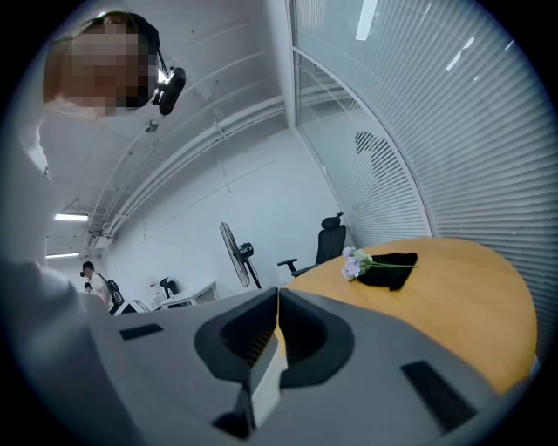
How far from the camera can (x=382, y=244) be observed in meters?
0.648

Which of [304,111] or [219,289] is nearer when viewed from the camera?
[304,111]

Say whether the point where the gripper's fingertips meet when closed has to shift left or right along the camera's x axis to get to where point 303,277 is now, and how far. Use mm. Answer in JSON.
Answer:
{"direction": "right", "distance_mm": 156}

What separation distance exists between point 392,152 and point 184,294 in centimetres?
280.7

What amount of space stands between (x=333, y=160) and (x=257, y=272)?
177.5cm

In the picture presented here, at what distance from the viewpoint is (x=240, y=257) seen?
136.7 centimetres

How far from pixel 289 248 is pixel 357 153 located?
139.9cm

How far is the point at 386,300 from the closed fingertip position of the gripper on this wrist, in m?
0.423

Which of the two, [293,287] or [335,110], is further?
[335,110]

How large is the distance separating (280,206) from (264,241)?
1.853 ft

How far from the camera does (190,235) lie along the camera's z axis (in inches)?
78.81

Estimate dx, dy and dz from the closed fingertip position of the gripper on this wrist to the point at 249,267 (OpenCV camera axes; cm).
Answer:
(-33.6, 46.0, 129.3)

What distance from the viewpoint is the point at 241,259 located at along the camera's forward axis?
53.83 inches

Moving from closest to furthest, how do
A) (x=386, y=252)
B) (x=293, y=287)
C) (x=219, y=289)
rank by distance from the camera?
(x=386, y=252) → (x=293, y=287) → (x=219, y=289)

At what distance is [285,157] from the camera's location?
1913 mm

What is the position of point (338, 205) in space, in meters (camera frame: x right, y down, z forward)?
(0.785, -0.232, 1.658)

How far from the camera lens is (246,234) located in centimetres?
189.9

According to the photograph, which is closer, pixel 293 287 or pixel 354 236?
pixel 293 287

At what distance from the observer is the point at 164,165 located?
156.7cm

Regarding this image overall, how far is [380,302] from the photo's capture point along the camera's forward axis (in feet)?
0.987

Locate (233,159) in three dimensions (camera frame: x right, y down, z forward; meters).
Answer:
(-0.798, -1.062, 2.014)

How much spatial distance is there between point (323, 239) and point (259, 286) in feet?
3.056

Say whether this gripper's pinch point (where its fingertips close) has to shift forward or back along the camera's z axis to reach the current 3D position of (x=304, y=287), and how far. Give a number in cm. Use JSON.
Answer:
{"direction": "forward", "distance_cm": 54.2}

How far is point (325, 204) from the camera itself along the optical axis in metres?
1.756

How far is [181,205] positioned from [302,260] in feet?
7.618

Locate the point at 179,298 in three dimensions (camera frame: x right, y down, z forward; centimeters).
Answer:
(-148.8, 112.0, 146.9)

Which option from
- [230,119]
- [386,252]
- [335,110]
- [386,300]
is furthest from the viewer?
[230,119]
